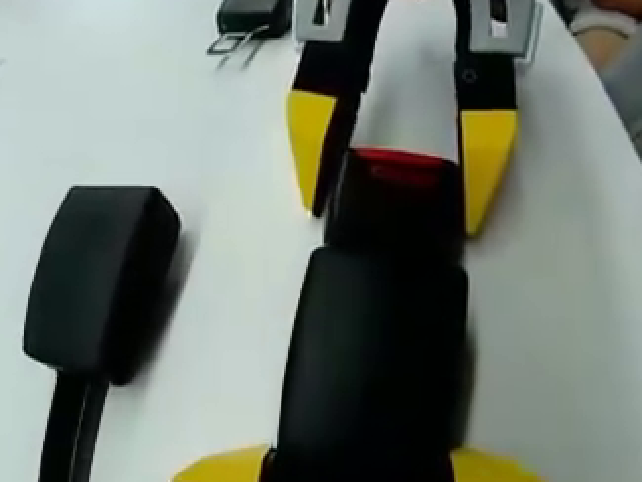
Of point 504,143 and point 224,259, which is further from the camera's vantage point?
point 224,259

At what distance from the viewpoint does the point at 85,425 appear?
119mm

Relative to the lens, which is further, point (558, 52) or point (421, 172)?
point (558, 52)

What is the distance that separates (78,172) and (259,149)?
101 millimetres

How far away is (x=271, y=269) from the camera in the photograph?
0.502 ft

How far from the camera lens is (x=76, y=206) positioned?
13.9cm

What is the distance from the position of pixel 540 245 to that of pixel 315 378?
0.349 feet

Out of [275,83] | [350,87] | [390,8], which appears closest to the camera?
[350,87]

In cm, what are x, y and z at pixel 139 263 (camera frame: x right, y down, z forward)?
(-6.2, 0.7, 13.4)

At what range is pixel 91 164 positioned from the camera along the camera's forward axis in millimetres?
195

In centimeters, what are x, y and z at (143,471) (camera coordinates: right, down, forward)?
(-6.0, 7.5, 11.4)

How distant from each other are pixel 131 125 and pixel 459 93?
171 millimetres

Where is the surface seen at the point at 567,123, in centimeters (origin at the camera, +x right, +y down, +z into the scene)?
(13.3, -6.5, 19.2)

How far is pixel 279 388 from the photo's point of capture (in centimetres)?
12.8

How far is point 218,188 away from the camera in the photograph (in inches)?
6.99

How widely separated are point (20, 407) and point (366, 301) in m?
0.14

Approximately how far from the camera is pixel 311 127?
0.16m

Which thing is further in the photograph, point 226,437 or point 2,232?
point 2,232

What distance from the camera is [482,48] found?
0.434ft

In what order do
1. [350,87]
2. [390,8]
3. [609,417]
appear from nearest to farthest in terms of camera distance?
1. [609,417]
2. [350,87]
3. [390,8]

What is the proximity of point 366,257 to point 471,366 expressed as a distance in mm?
52

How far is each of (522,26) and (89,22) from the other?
1.222 feet

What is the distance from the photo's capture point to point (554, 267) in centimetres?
14.5
